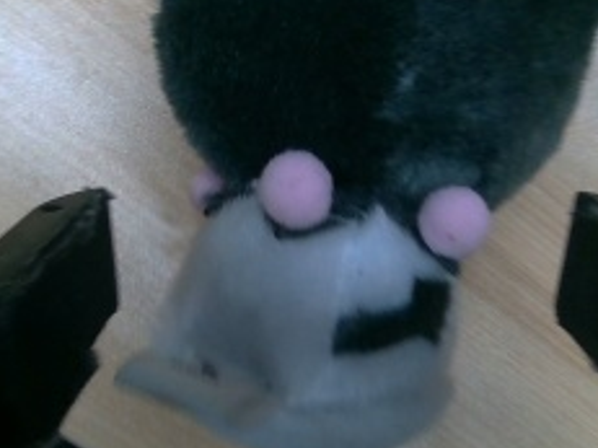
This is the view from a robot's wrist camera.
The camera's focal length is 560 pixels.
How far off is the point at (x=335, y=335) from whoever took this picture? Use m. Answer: Approximately 0.08 m
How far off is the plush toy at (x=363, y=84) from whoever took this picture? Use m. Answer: Approximately 0.07 m
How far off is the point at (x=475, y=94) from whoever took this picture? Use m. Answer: Approximately 0.08 m
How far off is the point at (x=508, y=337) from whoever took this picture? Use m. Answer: Approximately 0.14 m
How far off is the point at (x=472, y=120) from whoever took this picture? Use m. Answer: Approximately 0.08 m
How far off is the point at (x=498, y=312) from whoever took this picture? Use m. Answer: Approximately 0.14 m
